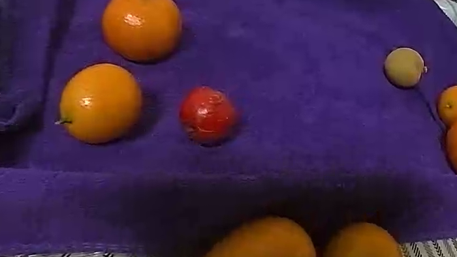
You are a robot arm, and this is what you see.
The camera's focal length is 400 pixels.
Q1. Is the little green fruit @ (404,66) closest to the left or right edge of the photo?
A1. right

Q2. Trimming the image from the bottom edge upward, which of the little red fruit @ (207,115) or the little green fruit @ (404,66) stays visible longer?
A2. the little green fruit

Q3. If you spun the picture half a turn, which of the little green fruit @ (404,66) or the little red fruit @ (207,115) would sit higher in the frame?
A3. the little red fruit

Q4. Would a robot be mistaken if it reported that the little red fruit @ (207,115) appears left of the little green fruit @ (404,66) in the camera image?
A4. no

